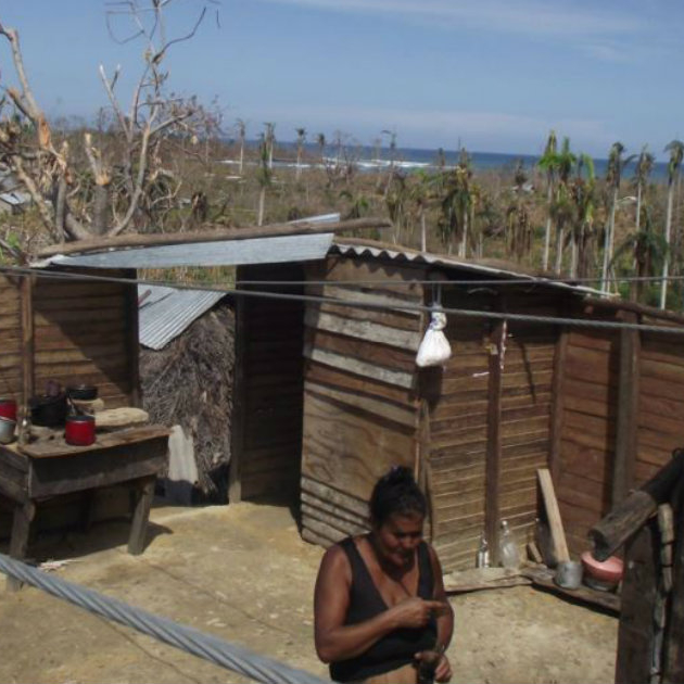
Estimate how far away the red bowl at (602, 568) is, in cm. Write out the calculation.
Endpoints: (581, 562), (624, 569)
Real size ~ 34.2 cm
Size in the image = sqrt((624 - 581)**2 + (569 - 562)**2) = 44 px
Focal length ~ 930 px
Depth = focal length * real size / size in the image = 930 * 34.2 / 44 = 722.9 cm
